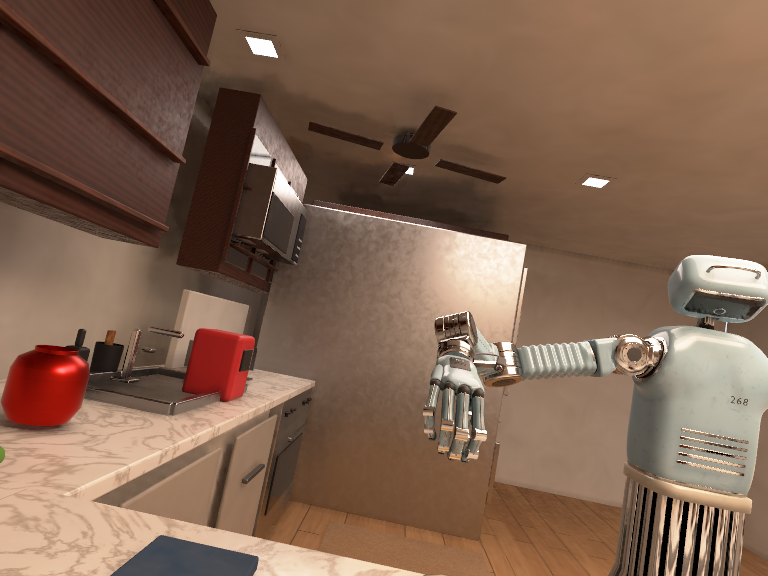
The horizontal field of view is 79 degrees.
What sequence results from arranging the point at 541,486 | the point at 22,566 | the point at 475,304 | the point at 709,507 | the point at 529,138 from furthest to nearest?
1. the point at 541,486
2. the point at 475,304
3. the point at 529,138
4. the point at 709,507
5. the point at 22,566

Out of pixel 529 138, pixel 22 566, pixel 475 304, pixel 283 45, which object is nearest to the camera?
pixel 22 566

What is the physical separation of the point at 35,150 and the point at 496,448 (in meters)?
3.240

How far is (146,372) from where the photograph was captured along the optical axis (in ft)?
7.418

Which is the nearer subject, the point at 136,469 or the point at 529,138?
the point at 136,469

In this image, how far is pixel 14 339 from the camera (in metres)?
2.054

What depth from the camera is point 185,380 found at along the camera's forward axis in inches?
80.11

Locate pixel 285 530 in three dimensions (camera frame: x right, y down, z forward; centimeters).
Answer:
(-61.8, 152.3, 291.5)

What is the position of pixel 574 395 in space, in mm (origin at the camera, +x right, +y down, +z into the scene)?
(2131, 1202, 5193)

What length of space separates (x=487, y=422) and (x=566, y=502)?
2.177m

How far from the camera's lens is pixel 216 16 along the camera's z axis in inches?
82.58

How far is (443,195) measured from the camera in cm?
431.0

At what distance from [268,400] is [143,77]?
1478 mm

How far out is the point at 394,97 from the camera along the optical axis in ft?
9.042

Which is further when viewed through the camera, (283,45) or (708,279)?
(283,45)

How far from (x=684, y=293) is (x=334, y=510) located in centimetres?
300.4

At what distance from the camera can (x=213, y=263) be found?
2659mm

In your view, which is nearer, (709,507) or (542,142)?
(709,507)

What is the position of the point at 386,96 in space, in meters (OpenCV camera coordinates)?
(0.015, -1.139, 2.762)

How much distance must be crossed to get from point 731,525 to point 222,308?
2.831 metres

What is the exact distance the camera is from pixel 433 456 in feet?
11.211

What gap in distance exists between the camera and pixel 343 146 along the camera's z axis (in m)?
3.627

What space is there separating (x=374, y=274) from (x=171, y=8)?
7.306 ft
